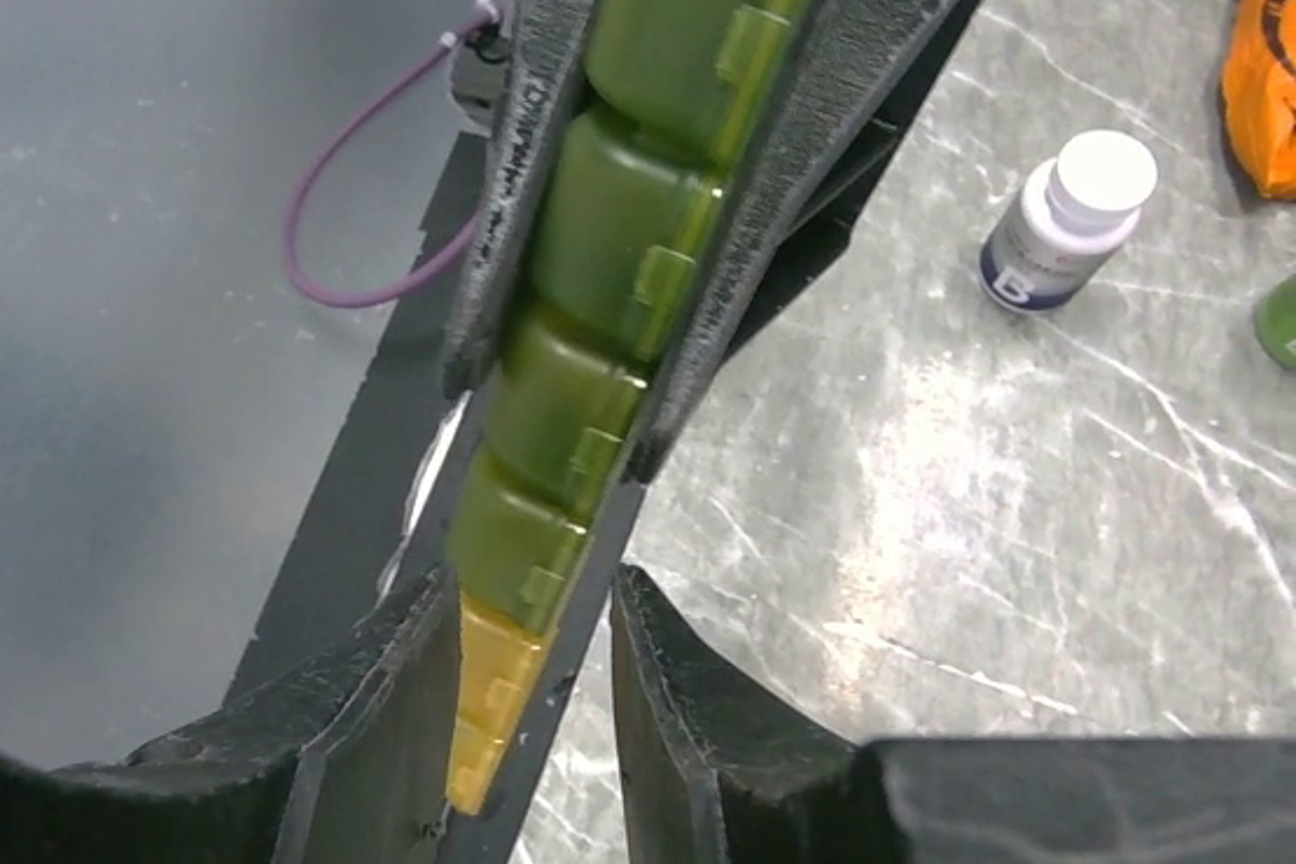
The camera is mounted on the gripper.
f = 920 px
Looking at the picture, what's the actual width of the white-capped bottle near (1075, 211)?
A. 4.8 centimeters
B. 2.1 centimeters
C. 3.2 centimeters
A. 4.8 centimeters
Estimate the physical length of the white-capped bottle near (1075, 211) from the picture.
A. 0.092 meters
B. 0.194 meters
A. 0.092 meters
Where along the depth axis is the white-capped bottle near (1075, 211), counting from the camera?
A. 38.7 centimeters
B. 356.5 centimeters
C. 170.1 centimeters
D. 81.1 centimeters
A. 38.7 centimeters
